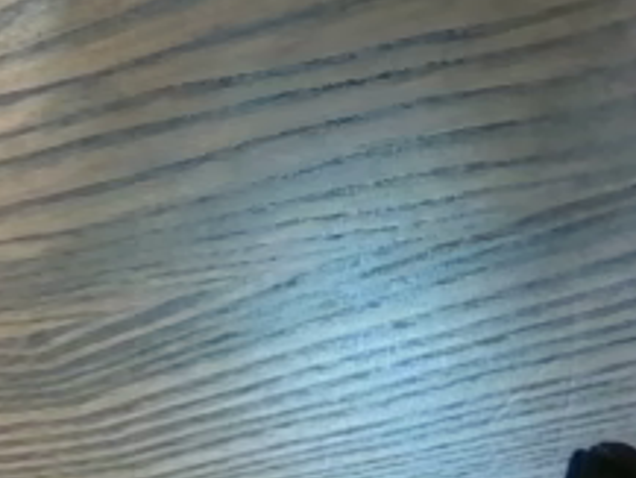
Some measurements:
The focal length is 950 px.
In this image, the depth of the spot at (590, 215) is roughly 7.0 inches.
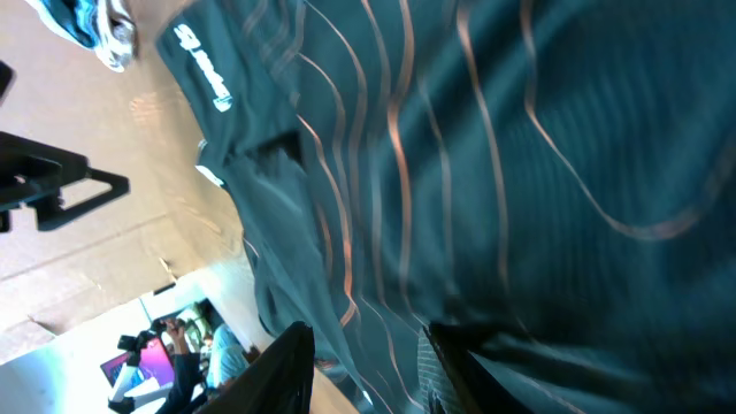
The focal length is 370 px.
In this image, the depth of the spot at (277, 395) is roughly 2.6 inches.
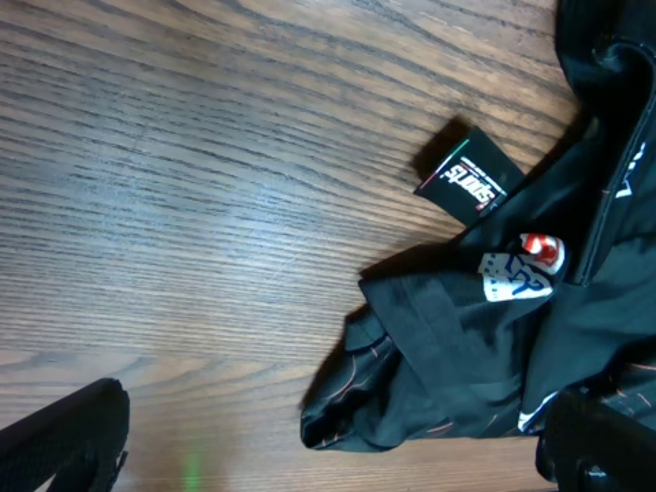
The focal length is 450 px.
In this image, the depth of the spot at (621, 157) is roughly 5.8 inches.
